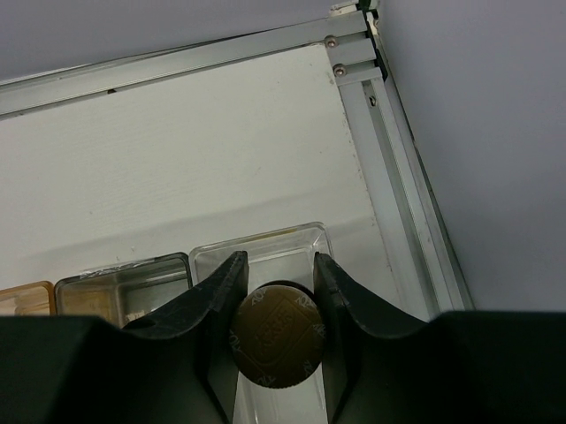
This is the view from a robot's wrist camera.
**The spot at pixel (307,129) or the spot at pixel (296,311): which one is nearer the camera? Reply in plain English.**
the spot at pixel (296,311)

**Tell me the distance from the viewpoint to the spot at pixel (246,215). Answer in inches. Reply in plain English.**
Somewhere near 10.5 in.

**Report the depth difference of the spot at pixel (221,272) with respect to the spot at pixel (357,309). Answer in inches. Reply in plain English.**
About 1.4 in.

**Of the two, the spot at pixel (82,65) and the spot at pixel (485,176), which is closest to the camera? Reply in plain English.**
The nearer one is the spot at pixel (485,176).

**Measure the straight-line distance from the spot at pixel (296,311) to the spot at pixel (221,272). Answer in inches. Reply in plain English.**
My estimate is 1.2 in.

**How much is the distance from the spot at pixel (307,129) to the spot at pixel (357,309)? Answer in inches. Reply in plain English.**
Estimated: 8.4 in.

